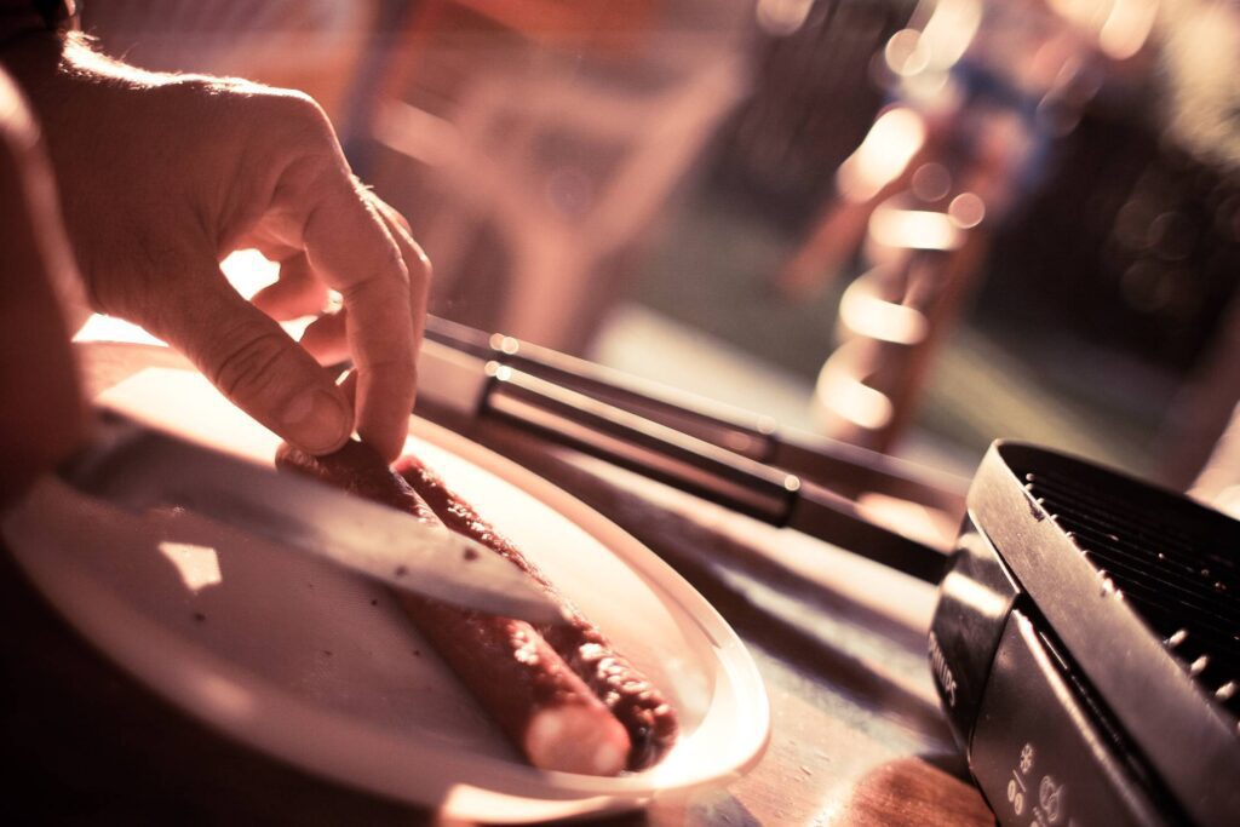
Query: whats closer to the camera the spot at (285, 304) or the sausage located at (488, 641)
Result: Looks like the sausage located at (488, 641).
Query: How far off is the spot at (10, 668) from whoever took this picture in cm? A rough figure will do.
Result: That's 32 centimetres.
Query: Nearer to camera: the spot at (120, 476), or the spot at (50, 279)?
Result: It's the spot at (50, 279).
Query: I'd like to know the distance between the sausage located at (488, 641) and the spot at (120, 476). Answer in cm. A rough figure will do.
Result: Straight line: 11 centimetres.
